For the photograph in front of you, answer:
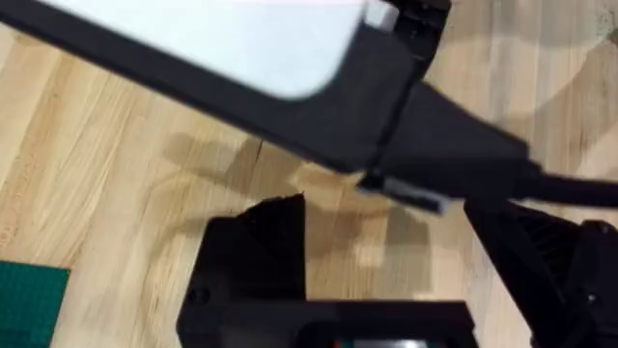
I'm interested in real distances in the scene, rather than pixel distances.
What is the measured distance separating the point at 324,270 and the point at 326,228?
0.129 feet

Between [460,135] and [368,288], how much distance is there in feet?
0.90

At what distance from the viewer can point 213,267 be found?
0.312 feet

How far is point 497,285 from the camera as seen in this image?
1.120 ft

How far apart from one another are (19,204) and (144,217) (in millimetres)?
117

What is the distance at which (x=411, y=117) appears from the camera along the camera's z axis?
0.08 metres

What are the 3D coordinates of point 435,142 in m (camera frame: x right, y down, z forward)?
(0.030, -0.008, 0.083)

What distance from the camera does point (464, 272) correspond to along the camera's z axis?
34.2 cm

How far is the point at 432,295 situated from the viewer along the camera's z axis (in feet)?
1.10

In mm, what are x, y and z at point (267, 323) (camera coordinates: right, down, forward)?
(-8, 31, 75)

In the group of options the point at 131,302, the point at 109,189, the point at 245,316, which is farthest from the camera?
the point at 109,189

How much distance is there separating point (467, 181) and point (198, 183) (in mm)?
299

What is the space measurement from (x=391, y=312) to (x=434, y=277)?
0.30 m

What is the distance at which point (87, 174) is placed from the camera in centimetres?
34.2

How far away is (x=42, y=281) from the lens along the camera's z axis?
0.32 m

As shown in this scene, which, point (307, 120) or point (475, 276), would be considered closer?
point (307, 120)

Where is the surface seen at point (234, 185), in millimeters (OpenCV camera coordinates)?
(-71, 7, 348)

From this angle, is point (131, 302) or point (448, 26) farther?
point (448, 26)

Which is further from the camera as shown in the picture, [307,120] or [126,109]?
[126,109]

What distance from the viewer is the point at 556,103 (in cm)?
39.0

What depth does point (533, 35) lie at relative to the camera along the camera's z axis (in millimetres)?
408

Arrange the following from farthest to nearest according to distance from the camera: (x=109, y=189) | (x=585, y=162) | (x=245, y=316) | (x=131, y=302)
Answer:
(x=585, y=162)
(x=109, y=189)
(x=131, y=302)
(x=245, y=316)

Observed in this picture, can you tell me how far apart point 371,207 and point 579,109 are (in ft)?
0.87
